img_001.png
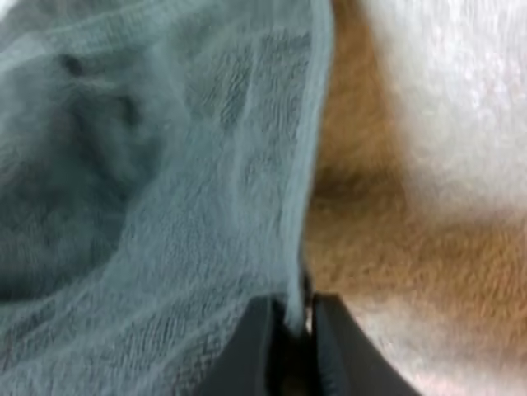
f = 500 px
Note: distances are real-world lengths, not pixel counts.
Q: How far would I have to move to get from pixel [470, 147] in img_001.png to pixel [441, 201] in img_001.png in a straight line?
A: Taking depth into account, pixel [470, 147] in img_001.png and pixel [441, 201] in img_001.png are 2.5 cm apart.
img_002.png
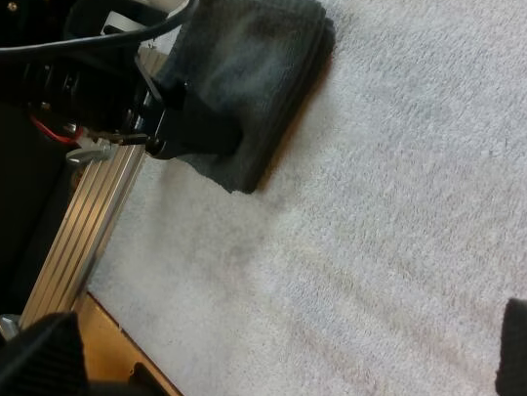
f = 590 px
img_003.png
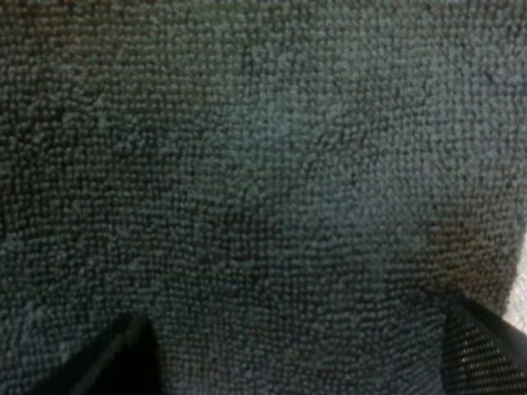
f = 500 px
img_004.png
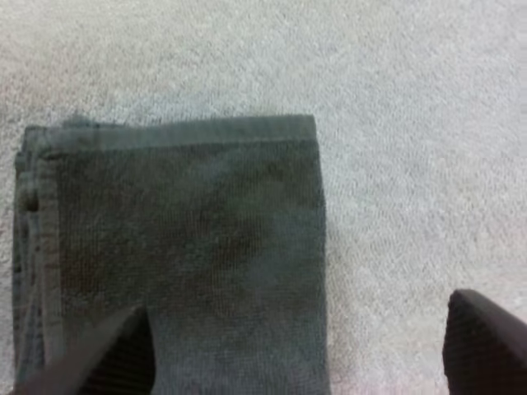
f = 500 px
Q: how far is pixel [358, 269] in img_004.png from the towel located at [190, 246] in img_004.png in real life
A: Going straight from the towel located at [190, 246] in img_004.png to pixel [358, 269] in img_004.png covers 11.2 cm.
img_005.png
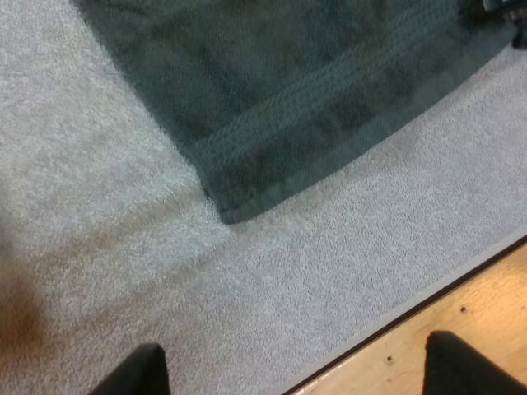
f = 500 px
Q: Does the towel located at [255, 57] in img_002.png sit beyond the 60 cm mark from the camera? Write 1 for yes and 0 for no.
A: 0
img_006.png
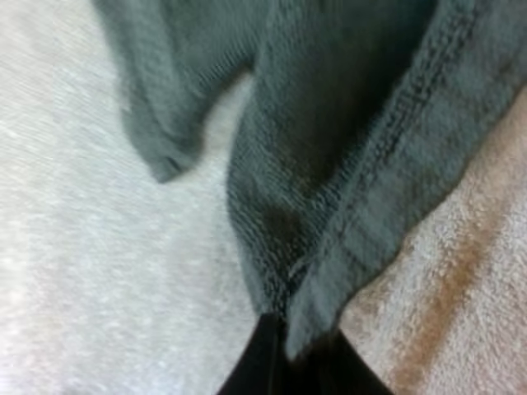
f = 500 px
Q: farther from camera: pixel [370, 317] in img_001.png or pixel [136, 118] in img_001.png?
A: Of pixel [370, 317] in img_001.png and pixel [136, 118] in img_001.png, the one sitting further away is pixel [136, 118] in img_001.png.
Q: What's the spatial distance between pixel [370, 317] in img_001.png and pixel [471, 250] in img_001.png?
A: As the crow flies, pixel [370, 317] in img_001.png to pixel [471, 250] in img_001.png is 5.2 cm.
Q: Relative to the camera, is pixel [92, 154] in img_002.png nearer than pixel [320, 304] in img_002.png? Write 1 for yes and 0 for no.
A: 0
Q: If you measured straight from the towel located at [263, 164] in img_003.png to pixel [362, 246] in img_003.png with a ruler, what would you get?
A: The actual distance between the towel located at [263, 164] in img_003.png and pixel [362, 246] in img_003.png is close to 3.1 cm.
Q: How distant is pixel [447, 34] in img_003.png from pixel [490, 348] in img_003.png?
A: The distance separating pixel [490, 348] in img_003.png and pixel [447, 34] in img_003.png is roughly 7.0 cm.
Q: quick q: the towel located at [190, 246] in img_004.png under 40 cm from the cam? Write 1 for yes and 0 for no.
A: 1
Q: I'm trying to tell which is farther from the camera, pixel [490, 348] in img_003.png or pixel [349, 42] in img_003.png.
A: Looking at pixel [490, 348] in img_003.png and pixel [349, 42] in img_003.png, the one further back is pixel [349, 42] in img_003.png.
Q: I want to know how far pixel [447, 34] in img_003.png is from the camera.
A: The camera sees pixel [447, 34] in img_003.png at a depth of 11.4 cm.
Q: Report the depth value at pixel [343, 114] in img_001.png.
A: Pixel [343, 114] in img_001.png is at a depth of 23.1 cm.
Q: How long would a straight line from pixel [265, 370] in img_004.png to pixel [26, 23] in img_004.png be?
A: Measured point to point, pixel [265, 370] in img_004.png and pixel [26, 23] in img_004.png are 25.3 cm apart.
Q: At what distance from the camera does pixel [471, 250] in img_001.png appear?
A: The image puts pixel [471, 250] in img_001.png at a depth of 21.1 cm.
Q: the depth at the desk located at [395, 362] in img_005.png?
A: From where the picture was taken, the desk located at [395, 362] in img_005.png is about 36.4 cm away.
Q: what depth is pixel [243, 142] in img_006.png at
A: Relative to the camera, pixel [243, 142] in img_006.png sits at a depth of 17.4 cm.
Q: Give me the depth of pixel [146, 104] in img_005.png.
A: Looking through the camera, pixel [146, 104] in img_005.png is about 34.7 cm away.
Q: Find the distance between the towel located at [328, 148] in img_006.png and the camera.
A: The towel located at [328, 148] in img_006.png lies at roughly 16.0 cm from the camera.
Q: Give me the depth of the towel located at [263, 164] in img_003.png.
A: The distance from the camera to the towel located at [263, 164] in img_003.png is 11.4 cm.
